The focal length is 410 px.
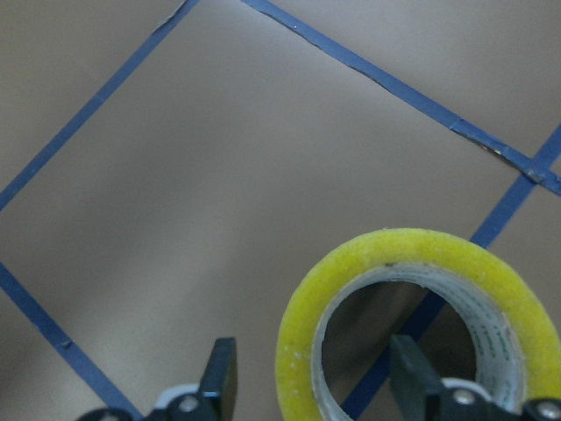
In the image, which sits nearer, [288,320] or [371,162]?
[288,320]

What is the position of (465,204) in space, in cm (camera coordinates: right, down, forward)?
(10.1, -0.4, 22.4)

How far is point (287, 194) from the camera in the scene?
238mm

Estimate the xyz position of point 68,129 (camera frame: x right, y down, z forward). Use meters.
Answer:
(-0.141, -0.055, 0.269)

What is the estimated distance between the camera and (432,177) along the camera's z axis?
9.08 inches

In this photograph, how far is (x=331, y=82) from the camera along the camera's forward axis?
25.5cm

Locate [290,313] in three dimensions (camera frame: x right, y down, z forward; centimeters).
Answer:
(0.4, 4.3, 17.1)

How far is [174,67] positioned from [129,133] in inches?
2.15

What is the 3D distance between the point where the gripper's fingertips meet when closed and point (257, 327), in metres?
0.06

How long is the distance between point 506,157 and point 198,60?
7.85 inches

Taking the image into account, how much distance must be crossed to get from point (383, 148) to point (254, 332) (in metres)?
0.13

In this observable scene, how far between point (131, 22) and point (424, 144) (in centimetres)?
21.7

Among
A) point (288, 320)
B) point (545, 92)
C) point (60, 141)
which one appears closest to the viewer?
point (288, 320)

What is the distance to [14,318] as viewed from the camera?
0.777 ft

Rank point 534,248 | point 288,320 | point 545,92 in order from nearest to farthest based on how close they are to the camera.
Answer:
point 288,320 → point 534,248 → point 545,92

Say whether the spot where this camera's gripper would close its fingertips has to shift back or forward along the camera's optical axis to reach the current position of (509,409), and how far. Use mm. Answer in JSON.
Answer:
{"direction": "back", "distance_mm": 59}

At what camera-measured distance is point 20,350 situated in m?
0.23

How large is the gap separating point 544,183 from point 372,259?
120mm

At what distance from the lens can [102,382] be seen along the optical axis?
220 millimetres

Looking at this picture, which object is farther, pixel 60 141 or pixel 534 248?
pixel 60 141

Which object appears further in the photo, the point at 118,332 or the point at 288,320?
the point at 118,332

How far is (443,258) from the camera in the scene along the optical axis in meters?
0.17

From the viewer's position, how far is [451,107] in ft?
0.79

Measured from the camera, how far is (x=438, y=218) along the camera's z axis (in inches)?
8.81

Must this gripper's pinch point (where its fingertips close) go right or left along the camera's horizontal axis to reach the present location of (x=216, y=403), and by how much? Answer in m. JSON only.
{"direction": "left", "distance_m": 0.030}

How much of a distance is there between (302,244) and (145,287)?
93 millimetres

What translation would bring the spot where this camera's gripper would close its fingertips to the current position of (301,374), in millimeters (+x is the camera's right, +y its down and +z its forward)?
(-4, 7, 2)
